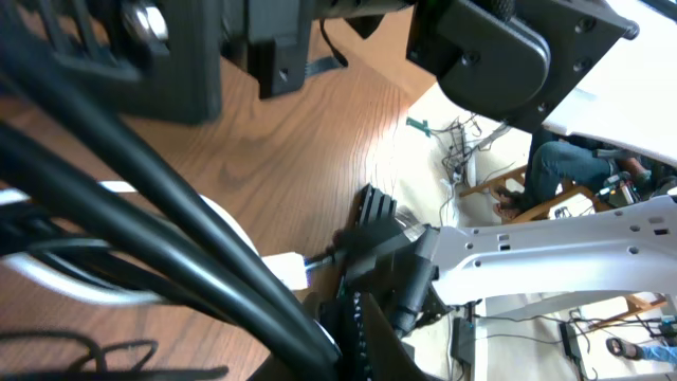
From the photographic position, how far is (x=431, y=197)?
210.8cm

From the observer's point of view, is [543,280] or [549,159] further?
[549,159]

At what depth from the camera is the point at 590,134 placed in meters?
0.18

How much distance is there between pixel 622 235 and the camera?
10.20 inches

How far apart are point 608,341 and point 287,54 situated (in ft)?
9.83

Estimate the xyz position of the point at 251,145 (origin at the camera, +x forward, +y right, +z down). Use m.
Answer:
(0.498, -0.130, -0.066)

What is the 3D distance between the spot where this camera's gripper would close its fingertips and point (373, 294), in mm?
281

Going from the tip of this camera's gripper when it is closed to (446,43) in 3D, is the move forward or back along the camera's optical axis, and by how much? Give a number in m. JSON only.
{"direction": "forward", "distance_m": 0.048}

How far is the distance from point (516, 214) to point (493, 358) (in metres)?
0.74

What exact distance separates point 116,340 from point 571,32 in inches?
15.57

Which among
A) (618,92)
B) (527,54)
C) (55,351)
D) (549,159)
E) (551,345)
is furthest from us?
(551,345)

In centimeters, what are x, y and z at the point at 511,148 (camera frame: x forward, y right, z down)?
(261.6, 130.4, -32.2)

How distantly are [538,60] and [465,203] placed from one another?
227.6 cm

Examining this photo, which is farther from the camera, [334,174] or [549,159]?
[549,159]

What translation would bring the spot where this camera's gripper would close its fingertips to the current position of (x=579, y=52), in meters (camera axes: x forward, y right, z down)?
(0.047, 0.100, -0.091)

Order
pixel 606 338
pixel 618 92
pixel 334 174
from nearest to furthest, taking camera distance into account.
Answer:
pixel 618 92
pixel 334 174
pixel 606 338

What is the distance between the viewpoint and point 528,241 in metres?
0.29

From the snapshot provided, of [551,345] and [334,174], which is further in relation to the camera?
[551,345]

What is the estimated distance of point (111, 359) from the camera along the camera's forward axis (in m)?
0.30

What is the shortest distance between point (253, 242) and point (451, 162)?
2238 mm

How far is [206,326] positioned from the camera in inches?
13.89

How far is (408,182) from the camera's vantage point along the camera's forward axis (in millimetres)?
2058

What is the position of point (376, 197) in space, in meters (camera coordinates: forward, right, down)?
(0.559, 0.057, 0.011)

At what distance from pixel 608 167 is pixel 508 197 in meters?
0.54

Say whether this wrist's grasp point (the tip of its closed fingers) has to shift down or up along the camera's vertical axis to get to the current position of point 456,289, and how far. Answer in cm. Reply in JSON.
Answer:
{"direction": "down", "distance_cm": 5.9}

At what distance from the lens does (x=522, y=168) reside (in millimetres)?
2038

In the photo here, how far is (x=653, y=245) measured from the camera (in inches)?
9.74
